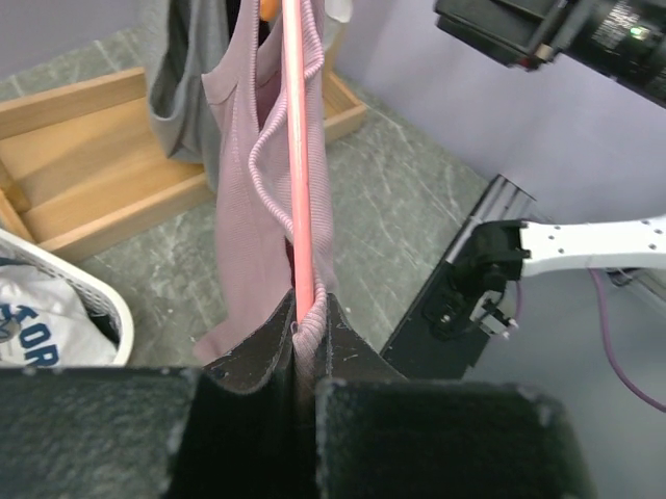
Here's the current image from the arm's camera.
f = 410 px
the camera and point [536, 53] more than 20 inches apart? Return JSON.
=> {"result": false}
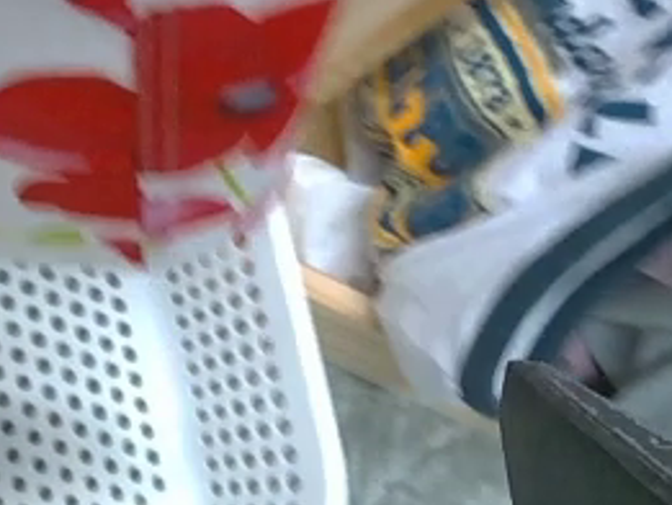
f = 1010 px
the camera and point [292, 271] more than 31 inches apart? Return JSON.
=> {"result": false}
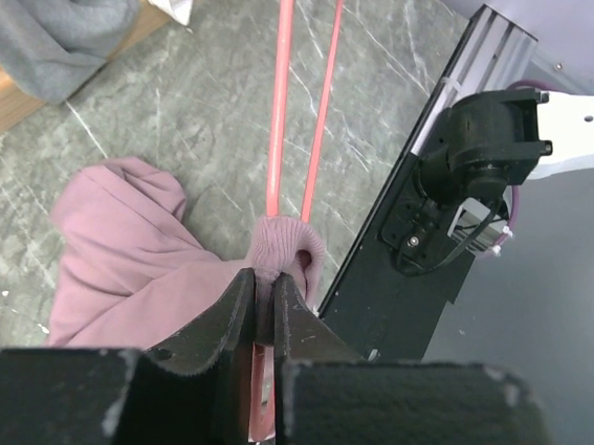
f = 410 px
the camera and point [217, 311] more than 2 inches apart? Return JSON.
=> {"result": true}
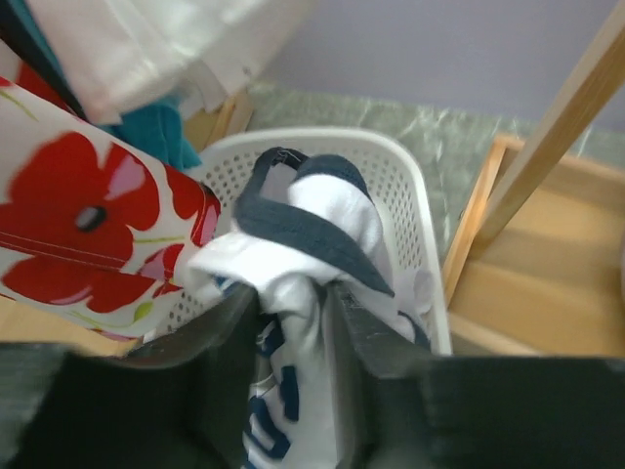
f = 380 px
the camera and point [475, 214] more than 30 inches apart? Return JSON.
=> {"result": false}
